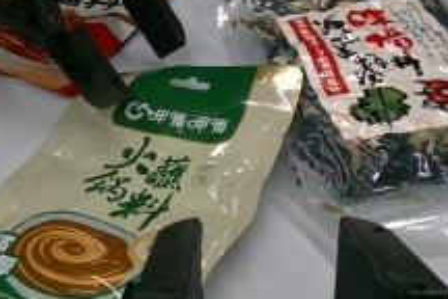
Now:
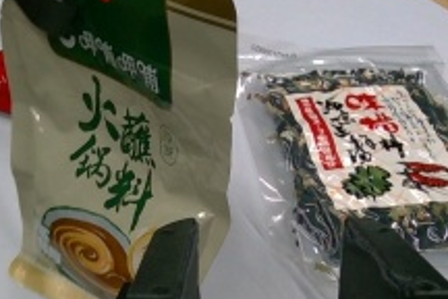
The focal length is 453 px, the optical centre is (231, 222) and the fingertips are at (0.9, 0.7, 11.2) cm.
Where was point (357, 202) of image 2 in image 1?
[370, 130]
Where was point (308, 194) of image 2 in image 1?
[308, 124]
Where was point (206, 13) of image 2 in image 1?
out of view
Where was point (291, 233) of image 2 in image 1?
[291, 171]
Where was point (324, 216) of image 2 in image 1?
[330, 148]
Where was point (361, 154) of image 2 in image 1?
[371, 75]
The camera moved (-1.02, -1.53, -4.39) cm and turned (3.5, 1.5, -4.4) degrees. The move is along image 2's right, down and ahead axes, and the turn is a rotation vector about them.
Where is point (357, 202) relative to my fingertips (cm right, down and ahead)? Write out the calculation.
In image 1: (370, 130)
Lens distortion: small
Corrected for the turn = (370, 130) rotated by (-3.5, -1.5, 4.4) degrees = (361, 169)
Shift in y = 169 − 202 = -33 px
Pixels from centre = 169 − 222 = -53 px
Depth = (focal length × move down − pixels from centre × move ahead) / shift = (453 × (-1.53) − (-53) × (-4.39)) / (-33) = (-693.09 − 232.67) / (-33) = -925.76 / (-33) = 28.1 cm
Right of the camera = (x − centre x) × depth / focal length = (357 − 231) × 28.1 / 453 = 7.8 cm
Down from the camera = (y − centre y) × depth / focal length = (202 − 222) × 28.1 / 453 = -1.2 cm
Offset = (right, down, depth) − fingertips = (7.8, -1.2, 28.1) − (0.9, 0.7, 11.2) = (6.9, -1.9, 16.9) cm
If I closed now, would that point be between the fingertips? no
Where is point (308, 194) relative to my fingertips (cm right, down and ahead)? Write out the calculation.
In image 1: (308, 124)
Lens distortion: small
Corrected for the turn = (308, 124) rotated by (-3.5, -1.5, 4.4) degrees = (301, 159)
Shift in y = 159 − 194 = -35 px
Pixels from centre = 159 − 222 = -63 px
Depth = (focal length × move down − pixels from centre × move ahead) / shift = (453 × (-1.53) − (-63) × (-4.39)) / (-35) = (-693.09 − 276.57) / (-35) = -969.66 / (-35) = 27.7 cm
Right of the camera = (x − centre x) × depth / focal length = (308 − 231) × 27.7 / 453 = 4.7 cm
Down from the camera = (y − centre y) × depth / focal length = (194 − 222) × 27.7 / 453 = -1.7 cm
Offset = (right, down, depth) − fingertips = (4.7, -1.7, 27.7) − (0.9, 0.7, 11.2) = (3.8, -2.4, 16.5) cm
If I closed now, would that point be between the fingertips? no
